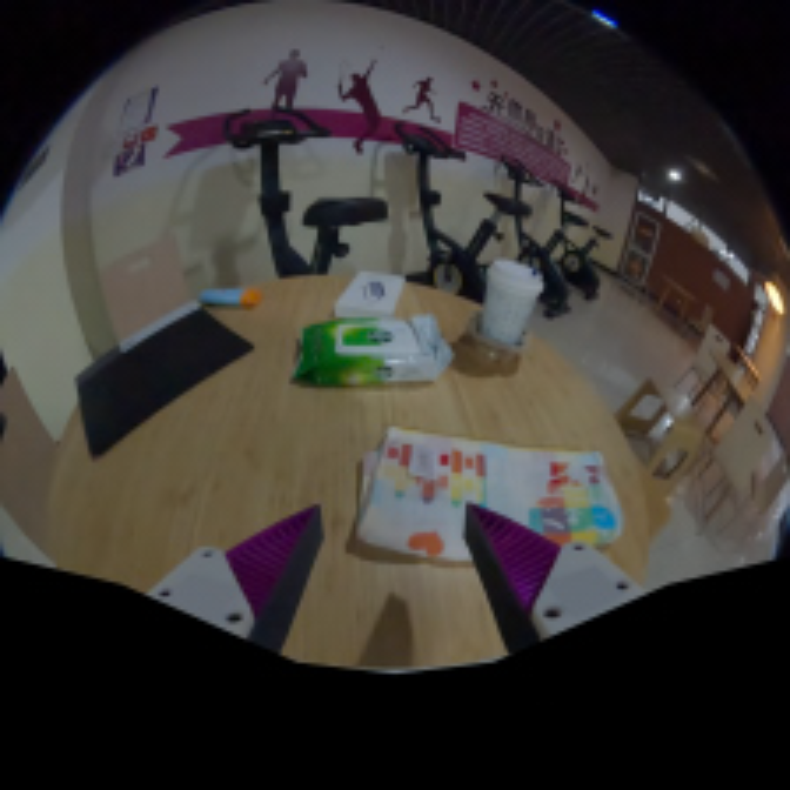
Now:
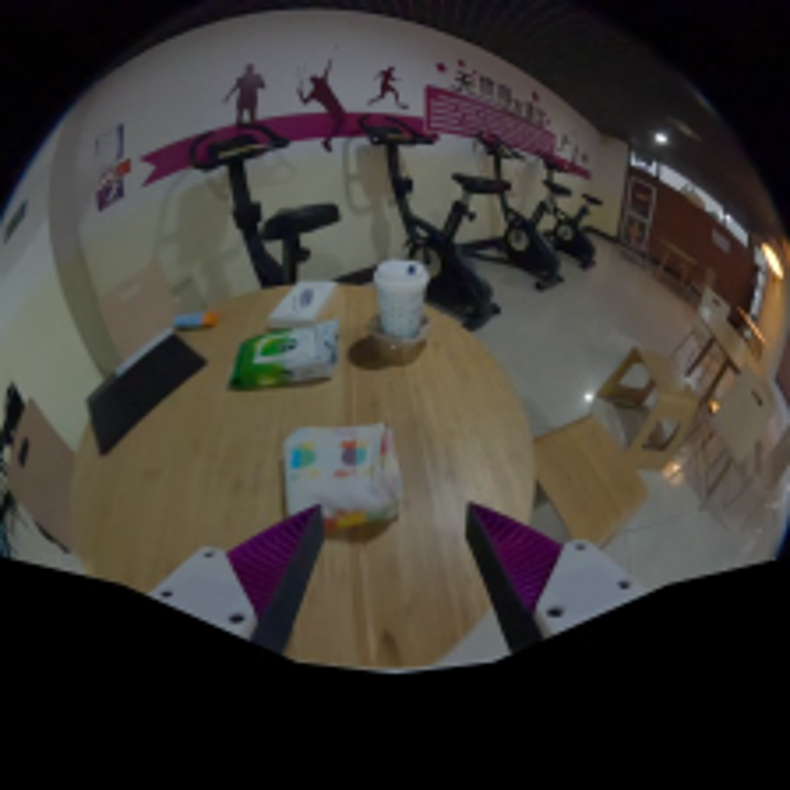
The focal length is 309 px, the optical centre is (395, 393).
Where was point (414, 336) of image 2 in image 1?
[518, 345]
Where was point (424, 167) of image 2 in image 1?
[446, 184]
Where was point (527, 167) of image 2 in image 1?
[541, 195]
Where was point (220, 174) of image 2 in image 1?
[248, 157]
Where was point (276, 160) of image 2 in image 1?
[306, 153]
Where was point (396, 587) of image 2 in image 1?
hidden
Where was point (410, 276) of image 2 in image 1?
[533, 280]
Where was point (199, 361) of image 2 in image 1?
[241, 345]
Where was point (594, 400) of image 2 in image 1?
hidden
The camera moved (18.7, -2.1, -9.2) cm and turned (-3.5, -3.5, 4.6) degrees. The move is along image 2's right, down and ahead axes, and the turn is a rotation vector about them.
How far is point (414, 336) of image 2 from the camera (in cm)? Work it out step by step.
Same point in image 1: (518, 345)
Lens distortion: too large to triangulate
Estimated depth ≈ 54.7 cm
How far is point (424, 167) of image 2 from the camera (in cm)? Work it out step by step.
Same point in image 1: (446, 184)
Lens distortion: too large to triangulate
Estimated depth ≈ 221.9 cm
